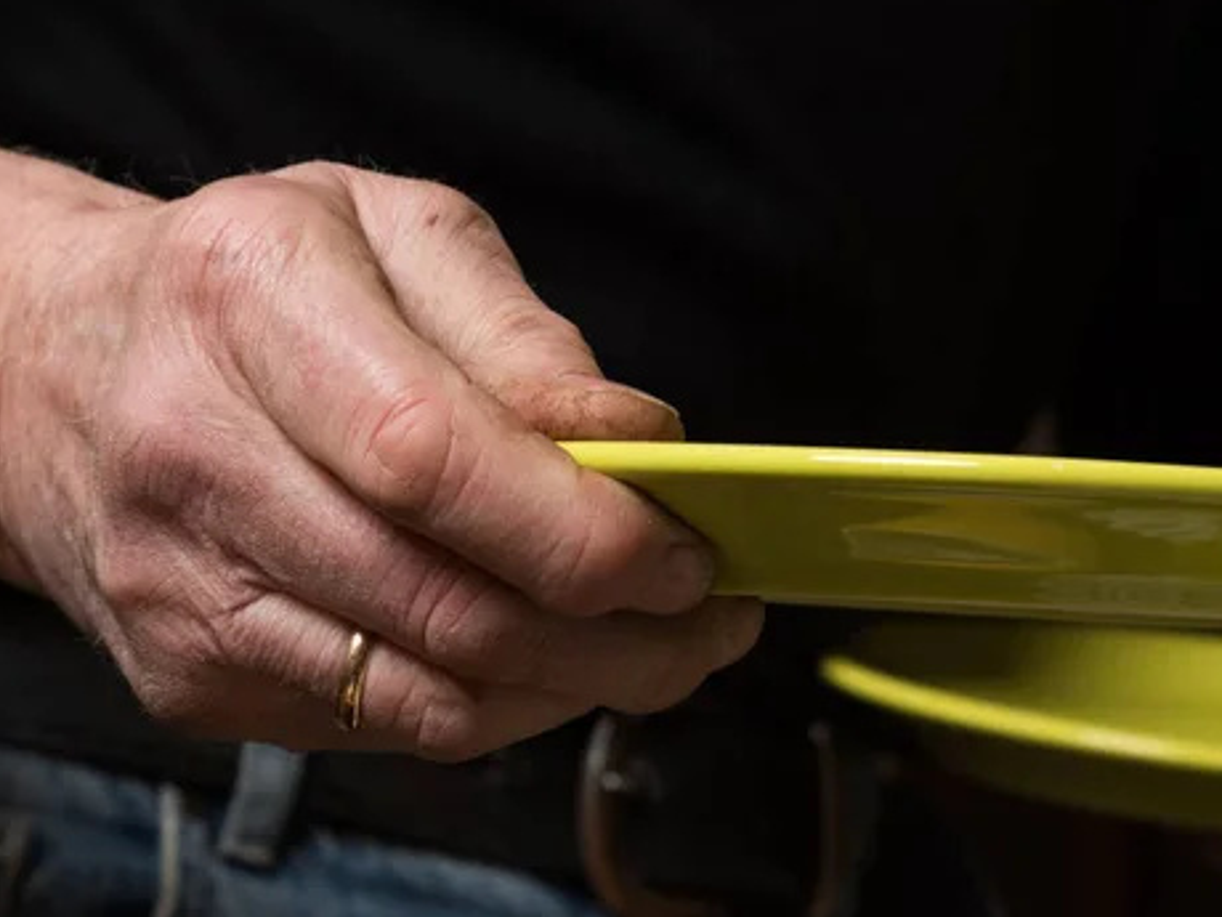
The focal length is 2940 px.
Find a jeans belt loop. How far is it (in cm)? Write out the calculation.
Location: (261, 806)
Edge pixels: (245, 865), (277, 748)
Apparent span = √((277 − 245)² + (865 − 748)²) = 121 px
Physical span ≈ 2.9 cm
Distance = focal length × physical span ÷ apparent span = 2940 × 2.9 ÷ 121 = 70.5 cm
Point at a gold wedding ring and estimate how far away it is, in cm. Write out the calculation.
Location: (354, 681)
Edge pixels: (346, 729), (362, 628)
Apparent span = √((362 − 346)² + (729 − 628)²) = 102 px
Physical span ≈ 1.9 cm
Distance = focal length × physical span ÷ apparent span = 2940 × 1.9 ÷ 102 = 54.8 cm
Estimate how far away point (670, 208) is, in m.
0.690
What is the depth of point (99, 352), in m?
0.547
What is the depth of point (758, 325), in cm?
71.0
